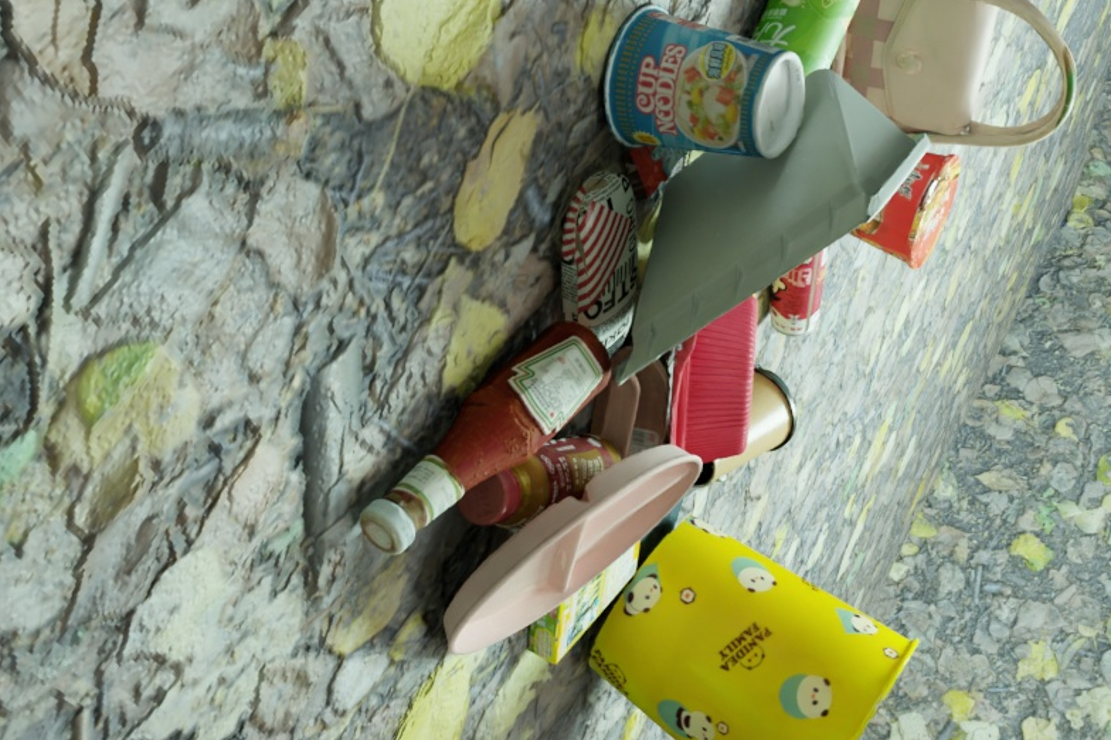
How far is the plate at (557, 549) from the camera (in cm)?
96.2
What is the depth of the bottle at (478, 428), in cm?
83.8
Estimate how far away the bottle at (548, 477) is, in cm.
93.8
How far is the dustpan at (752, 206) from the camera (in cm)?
94.3
